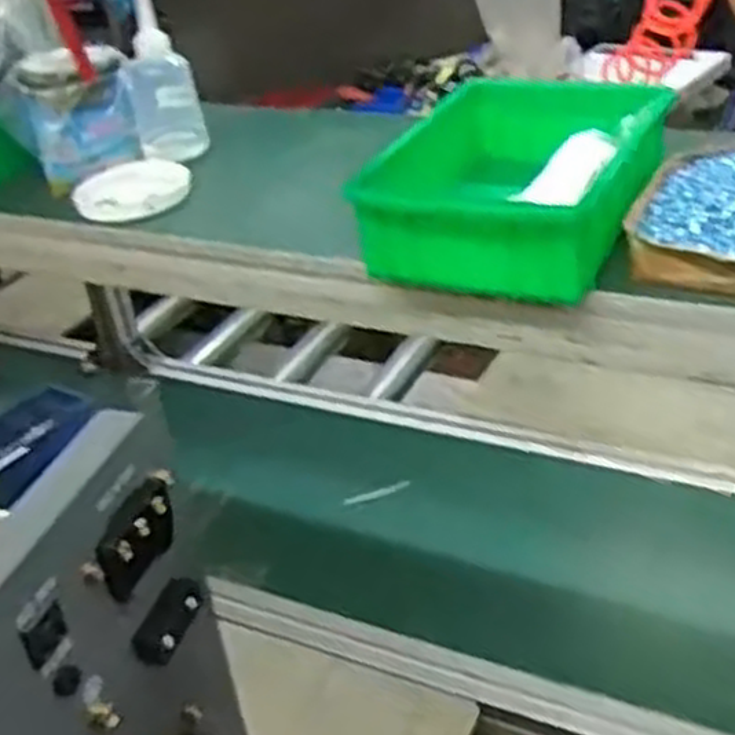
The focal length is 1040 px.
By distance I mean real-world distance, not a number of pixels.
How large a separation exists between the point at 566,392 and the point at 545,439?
0.224 feet

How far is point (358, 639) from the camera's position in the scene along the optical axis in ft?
3.425

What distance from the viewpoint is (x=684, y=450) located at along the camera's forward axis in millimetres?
1249

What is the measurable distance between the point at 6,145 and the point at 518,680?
2.322 feet

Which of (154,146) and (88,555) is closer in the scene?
(88,555)

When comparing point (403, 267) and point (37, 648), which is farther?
point (403, 267)

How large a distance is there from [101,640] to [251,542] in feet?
1.910

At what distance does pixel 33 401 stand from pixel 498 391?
0.626m

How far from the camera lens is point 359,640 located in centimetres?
104.4

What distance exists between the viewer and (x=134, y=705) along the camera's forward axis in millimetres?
595

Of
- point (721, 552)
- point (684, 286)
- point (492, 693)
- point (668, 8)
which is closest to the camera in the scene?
point (684, 286)

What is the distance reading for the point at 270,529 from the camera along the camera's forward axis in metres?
1.163

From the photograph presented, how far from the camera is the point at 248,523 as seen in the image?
3.775 feet

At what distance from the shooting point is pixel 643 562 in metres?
1.193

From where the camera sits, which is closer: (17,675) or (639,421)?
(17,675)

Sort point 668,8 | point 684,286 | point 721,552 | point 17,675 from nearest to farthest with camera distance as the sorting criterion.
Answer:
1. point 17,675
2. point 684,286
3. point 721,552
4. point 668,8

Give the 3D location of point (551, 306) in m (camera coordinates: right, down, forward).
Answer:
(0.127, -0.042, 0.718)

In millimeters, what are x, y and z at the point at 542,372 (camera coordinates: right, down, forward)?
(218, 6, 1293)

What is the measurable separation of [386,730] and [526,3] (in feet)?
5.174

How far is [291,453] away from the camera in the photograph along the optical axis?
4.431 feet

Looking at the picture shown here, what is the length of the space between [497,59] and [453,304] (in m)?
1.520

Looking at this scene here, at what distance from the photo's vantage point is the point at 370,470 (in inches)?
55.68

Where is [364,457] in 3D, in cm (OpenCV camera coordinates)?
(-0.4, 12.1, 141.0)
